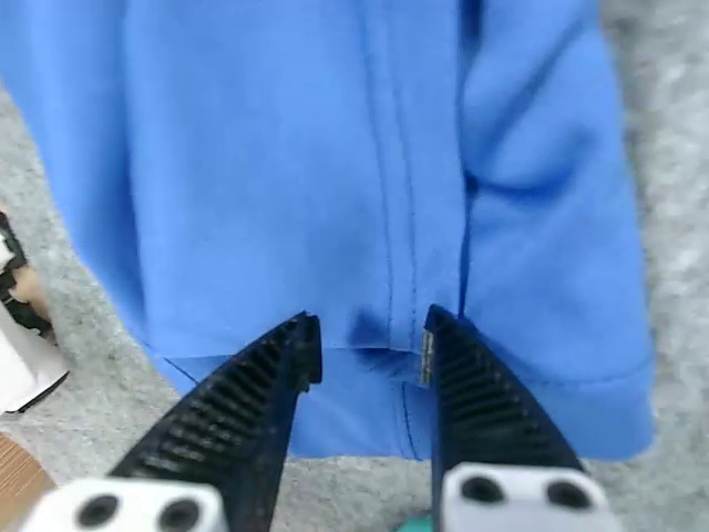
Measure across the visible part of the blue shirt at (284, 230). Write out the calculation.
Actual span ≈ 14.0 cm
Edges: (69, 230), (637, 230)
Apparent span = 637 - 69 = 568 px
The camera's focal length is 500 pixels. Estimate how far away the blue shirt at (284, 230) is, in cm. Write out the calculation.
Distance from the camera = focal length * actual span / apparent span = 500 * 14.0 / 568 = 12.3 cm
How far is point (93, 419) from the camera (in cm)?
23.7
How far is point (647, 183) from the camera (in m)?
0.106
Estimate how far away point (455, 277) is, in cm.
11.8
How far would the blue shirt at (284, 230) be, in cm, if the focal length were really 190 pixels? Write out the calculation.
Distance from the camera = focal length * actual span / apparent span = 190 * 14.0 / 568 = 4.7 cm
